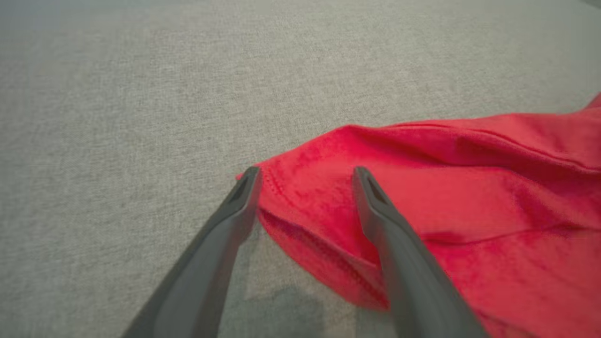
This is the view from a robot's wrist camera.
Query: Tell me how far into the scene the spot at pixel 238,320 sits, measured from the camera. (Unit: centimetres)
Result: approx. 8.9 centimetres
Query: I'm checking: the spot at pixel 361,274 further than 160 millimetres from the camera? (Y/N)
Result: N
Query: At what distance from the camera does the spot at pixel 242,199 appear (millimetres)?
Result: approx. 85 millimetres
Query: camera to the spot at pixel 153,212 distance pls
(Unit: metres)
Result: approx. 0.106 metres
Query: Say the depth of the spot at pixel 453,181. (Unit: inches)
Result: approx. 4.3 inches
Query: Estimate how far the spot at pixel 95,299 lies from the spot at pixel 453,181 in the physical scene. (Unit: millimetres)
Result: approx. 166 millimetres
